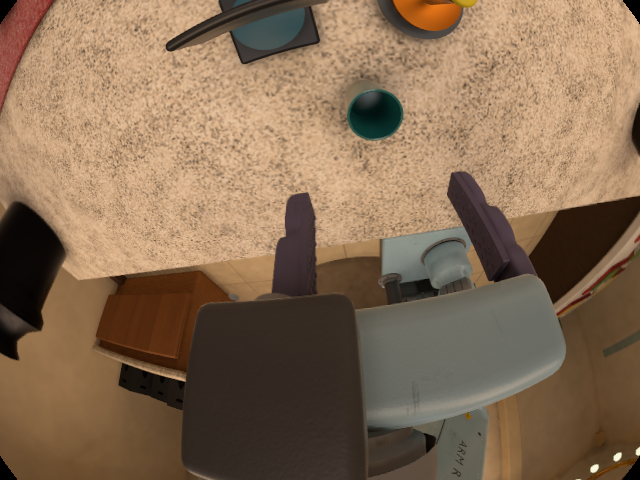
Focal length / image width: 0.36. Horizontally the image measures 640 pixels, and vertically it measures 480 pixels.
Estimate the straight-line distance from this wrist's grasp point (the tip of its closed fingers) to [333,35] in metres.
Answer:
0.273

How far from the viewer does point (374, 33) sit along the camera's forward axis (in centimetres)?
21.8

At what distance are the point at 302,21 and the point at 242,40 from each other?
0.253 ft

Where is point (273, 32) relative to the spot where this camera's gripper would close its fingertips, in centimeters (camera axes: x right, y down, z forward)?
(-5.2, -23.0, 7.9)

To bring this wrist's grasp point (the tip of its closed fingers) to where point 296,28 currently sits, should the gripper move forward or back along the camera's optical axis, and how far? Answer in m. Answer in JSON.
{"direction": "forward", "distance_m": 0.079}

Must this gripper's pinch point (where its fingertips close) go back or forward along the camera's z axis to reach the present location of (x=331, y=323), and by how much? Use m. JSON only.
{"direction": "back", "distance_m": 0.083}

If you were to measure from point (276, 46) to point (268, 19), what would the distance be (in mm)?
39

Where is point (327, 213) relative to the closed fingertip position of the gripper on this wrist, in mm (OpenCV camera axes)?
(19, -37, 370)

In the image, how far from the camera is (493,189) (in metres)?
0.422

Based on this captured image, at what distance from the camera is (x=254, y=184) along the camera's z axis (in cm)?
42.2

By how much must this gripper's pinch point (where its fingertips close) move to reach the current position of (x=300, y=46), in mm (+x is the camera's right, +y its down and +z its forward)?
(-21, -228, 107)

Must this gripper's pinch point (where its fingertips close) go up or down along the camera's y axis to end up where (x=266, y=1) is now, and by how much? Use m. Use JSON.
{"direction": "up", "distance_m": 0.160}

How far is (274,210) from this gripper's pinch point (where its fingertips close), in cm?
37.4

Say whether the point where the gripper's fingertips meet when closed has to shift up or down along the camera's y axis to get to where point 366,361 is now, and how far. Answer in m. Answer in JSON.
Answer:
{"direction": "down", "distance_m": 0.047}

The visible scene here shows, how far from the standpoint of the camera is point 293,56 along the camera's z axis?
0.810ft

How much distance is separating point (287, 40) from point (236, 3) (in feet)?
0.281

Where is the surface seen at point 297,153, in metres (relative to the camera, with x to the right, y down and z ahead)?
(-0.038, -0.146, 0.374)

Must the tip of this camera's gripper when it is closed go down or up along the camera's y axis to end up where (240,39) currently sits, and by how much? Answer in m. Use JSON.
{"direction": "up", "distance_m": 0.229}

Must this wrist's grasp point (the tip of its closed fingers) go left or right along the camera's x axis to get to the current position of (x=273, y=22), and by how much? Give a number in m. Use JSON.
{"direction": "left", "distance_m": 0.052}

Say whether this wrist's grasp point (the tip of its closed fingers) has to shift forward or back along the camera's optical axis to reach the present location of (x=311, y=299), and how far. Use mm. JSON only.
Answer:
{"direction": "back", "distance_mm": 79}
